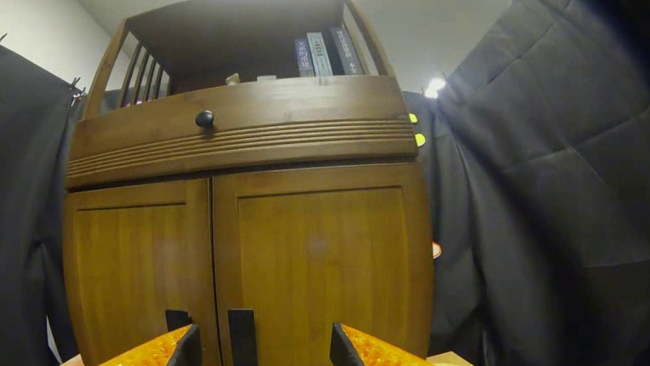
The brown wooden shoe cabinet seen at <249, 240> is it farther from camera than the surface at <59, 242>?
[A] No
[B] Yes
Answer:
[A]
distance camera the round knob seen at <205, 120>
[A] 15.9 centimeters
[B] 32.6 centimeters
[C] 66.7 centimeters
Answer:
[B]
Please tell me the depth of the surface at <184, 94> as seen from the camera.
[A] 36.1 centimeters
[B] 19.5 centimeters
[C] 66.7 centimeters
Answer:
[A]
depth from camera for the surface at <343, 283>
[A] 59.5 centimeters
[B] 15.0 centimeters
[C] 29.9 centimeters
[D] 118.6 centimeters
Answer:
[C]
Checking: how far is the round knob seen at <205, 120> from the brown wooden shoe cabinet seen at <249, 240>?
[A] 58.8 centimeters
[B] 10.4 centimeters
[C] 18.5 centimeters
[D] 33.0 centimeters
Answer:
[C]
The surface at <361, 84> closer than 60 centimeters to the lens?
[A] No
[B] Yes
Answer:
[B]
